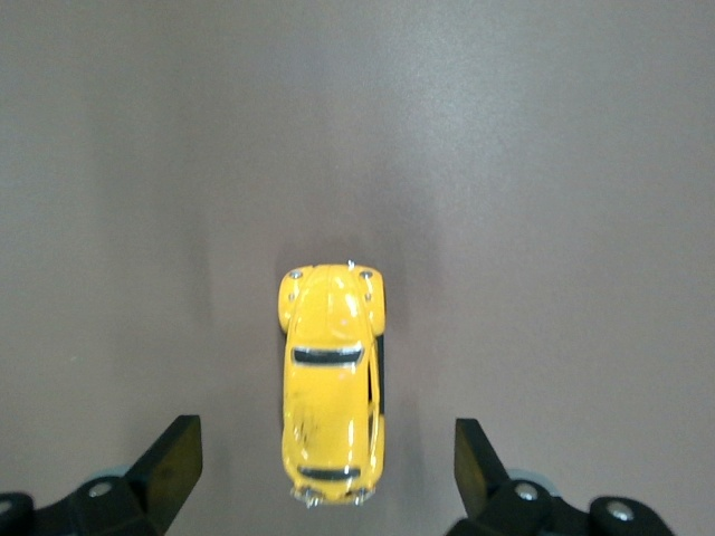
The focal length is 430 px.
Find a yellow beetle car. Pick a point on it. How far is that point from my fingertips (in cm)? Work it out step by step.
Where the fingertips would meet: pixel (331, 427), depth ≈ 16.4 cm
Yellow beetle car: pixel (331, 304), depth ≈ 17.1 cm
Forward = object depth - fingertip depth = 17.1 - 16.4 = 0.7 cm
Right of the fingertips ≈ -0.1 cm
Down from the fingertips ≈ -4.6 cm
Distance = √(forward² + right² + down²) = √(0.7² + (-0.1)² + (-4.6)²) = 4.7 cm
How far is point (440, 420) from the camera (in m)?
0.20
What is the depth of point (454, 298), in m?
0.20
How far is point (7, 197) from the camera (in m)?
0.20
